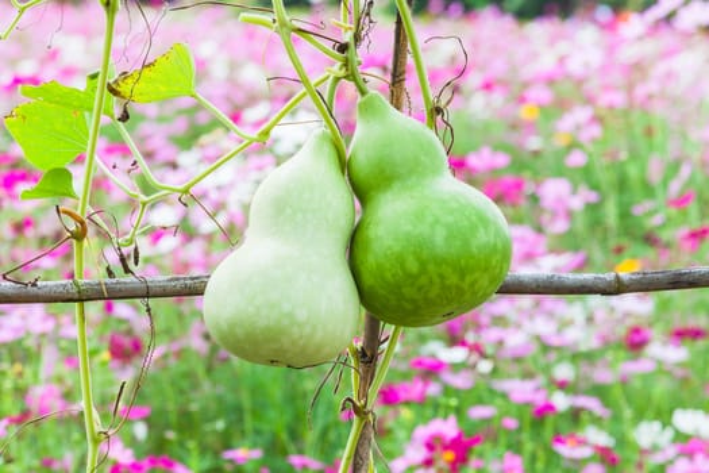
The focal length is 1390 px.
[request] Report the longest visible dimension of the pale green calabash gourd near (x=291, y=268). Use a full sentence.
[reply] The length of the pale green calabash gourd near (x=291, y=268) is about 17.7 cm.
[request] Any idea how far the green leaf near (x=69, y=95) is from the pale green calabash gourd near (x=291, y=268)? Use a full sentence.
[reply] distance from the green leaf near (x=69, y=95) to the pale green calabash gourd near (x=291, y=268) is roughly 27.3 cm
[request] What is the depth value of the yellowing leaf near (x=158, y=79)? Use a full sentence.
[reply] The yellowing leaf near (x=158, y=79) appears at a camera distance of 115.9 cm.
